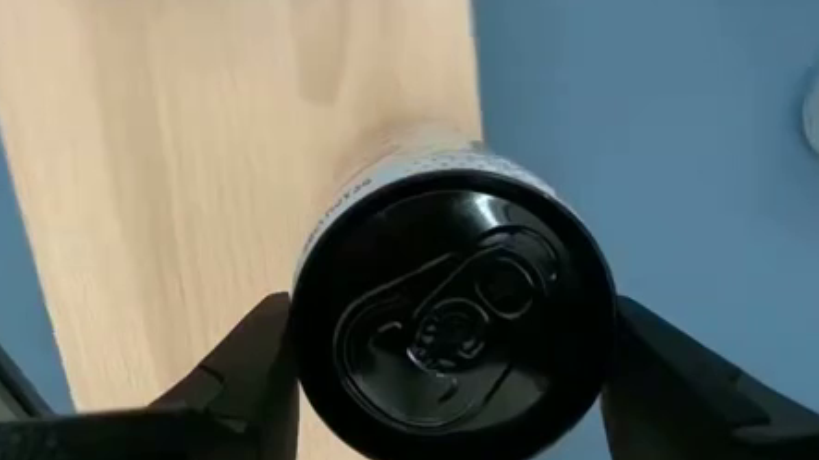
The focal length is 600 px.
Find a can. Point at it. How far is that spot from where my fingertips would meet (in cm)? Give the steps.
Where the fingertips would meet: pixel (458, 325), depth: about 10.9 cm
Can: pixel (452, 311), depth: about 9.7 cm
Ahead = object depth - fingertip depth = 9.7 - 10.9 = -1.2 cm
Right of the fingertips: about -0.2 cm
Down from the fingertips: about -0.4 cm
Total distance = sqrt(ahead^2 + right^2 + down^2) = sqrt((-1.2)^2 + (-0.2)^2 + (-0.4)^2) = 1.3 cm
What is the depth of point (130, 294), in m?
0.250
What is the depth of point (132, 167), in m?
0.240
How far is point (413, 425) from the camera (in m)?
0.099
